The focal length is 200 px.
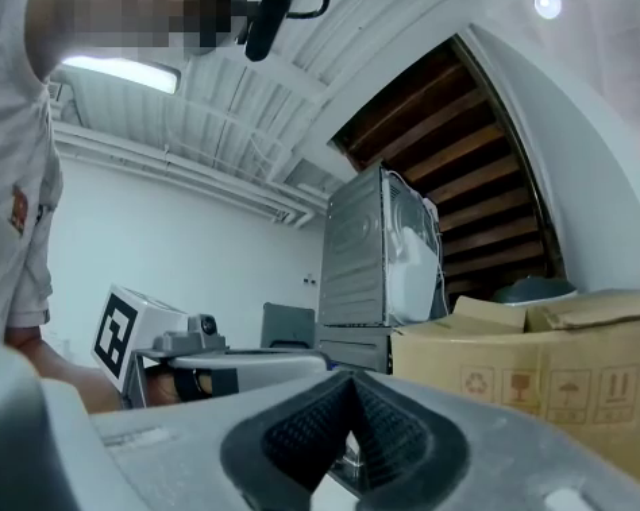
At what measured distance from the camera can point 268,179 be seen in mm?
2119

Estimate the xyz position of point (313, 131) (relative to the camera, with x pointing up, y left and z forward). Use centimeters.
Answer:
(104.7, 7.7, 160.4)

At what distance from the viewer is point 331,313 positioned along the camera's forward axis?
99.7 cm

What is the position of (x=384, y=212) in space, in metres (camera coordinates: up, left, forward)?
(0.203, -0.292, 0.902)

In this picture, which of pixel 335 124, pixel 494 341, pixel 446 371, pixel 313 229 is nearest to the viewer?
pixel 494 341

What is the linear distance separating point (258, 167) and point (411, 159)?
1.727 metres

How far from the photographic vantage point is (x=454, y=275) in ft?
6.631

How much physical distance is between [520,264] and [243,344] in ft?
10.134

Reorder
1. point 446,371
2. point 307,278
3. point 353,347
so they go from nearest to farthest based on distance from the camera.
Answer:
point 446,371 < point 353,347 < point 307,278

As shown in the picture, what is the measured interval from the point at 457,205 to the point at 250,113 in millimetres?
2108

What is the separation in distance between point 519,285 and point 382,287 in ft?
2.613

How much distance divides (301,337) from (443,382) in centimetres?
211.8

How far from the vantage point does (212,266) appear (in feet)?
7.162

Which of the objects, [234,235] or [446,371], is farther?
[234,235]

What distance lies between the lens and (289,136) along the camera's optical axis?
191.2 centimetres

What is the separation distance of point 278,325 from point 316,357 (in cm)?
215.8

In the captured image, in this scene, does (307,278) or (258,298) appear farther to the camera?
(307,278)

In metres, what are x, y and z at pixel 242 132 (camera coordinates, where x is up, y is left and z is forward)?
(1.244, 0.819, 1.914)

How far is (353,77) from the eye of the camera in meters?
1.144

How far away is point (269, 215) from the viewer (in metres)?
2.633

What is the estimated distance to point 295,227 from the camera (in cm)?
286.7

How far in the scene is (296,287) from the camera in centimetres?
263.6

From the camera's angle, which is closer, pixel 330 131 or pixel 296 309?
pixel 330 131
